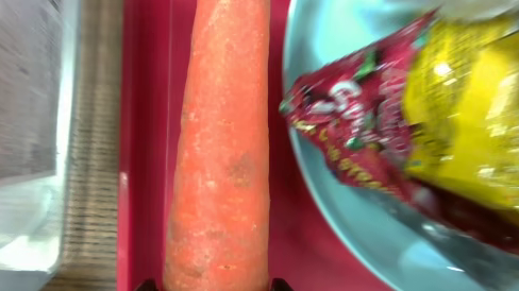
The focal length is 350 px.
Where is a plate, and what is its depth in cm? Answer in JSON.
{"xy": [340, 15], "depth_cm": 13.2}
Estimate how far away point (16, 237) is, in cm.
13.9
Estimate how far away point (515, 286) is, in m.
0.107
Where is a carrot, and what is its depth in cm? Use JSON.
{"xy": [215, 276], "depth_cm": 8.2}
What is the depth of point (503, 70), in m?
0.096
